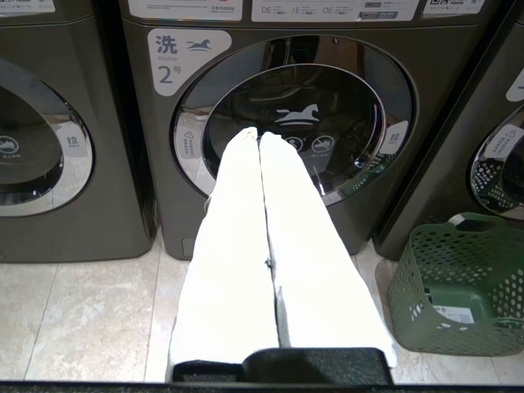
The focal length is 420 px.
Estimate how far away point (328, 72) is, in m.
0.818
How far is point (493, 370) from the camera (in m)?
1.192
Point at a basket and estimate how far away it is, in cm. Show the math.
Location: (483, 286)
Opposite edges: (487, 216), (487, 356)
Size in the image = 356 - 216 = 140 px
Physical size ≈ 40.2 cm
Depth = focal length * physical size / size in the image = 420 * 40.2 / 140 = 120.6 cm
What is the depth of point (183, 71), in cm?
79.5
